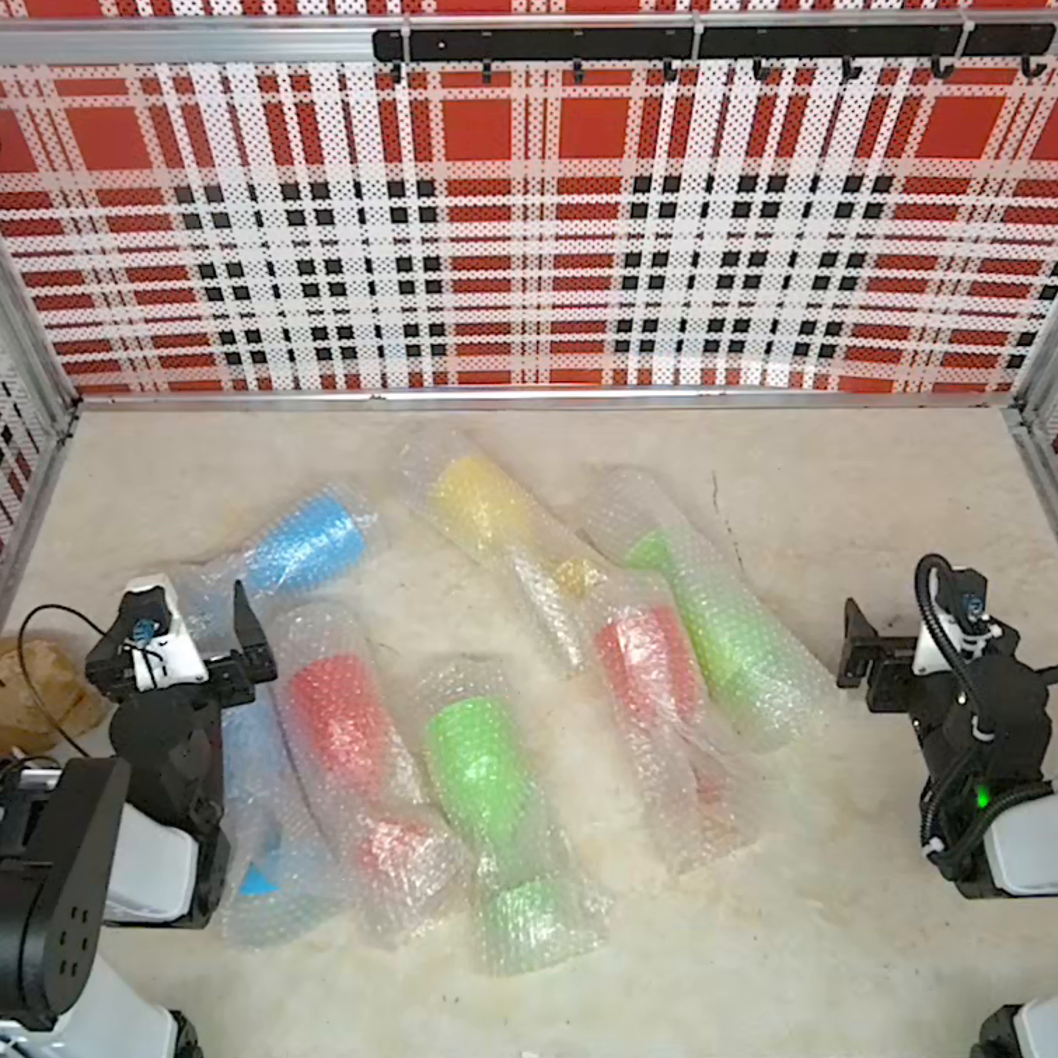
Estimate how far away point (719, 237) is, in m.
1.128
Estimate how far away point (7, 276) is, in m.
1.112
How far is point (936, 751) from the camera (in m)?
0.786
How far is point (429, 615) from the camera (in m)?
1.047
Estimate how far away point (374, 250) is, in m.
1.131
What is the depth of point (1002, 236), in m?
1.112
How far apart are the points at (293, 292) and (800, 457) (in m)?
0.618
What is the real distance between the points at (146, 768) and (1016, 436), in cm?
103.5
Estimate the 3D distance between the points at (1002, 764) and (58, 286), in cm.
104.2
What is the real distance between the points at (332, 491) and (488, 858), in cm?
40.3
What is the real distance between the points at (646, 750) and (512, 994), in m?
0.225
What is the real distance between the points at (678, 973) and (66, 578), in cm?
72.2
